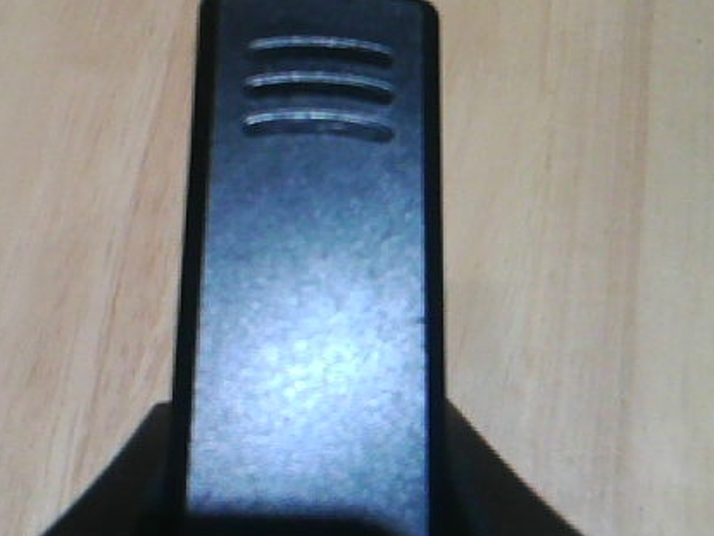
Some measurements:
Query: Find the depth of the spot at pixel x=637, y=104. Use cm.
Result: Looks like 21.2 centimetres.
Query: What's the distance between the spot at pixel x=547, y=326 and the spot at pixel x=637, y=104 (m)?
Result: Looks like 0.065 metres.
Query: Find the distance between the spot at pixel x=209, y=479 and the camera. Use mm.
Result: Looks like 88 millimetres.
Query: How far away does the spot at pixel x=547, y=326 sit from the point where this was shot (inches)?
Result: About 7.3 inches from the camera.
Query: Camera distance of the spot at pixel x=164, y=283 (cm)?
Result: 18.8 centimetres or so.
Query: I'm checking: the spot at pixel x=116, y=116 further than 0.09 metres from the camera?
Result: yep
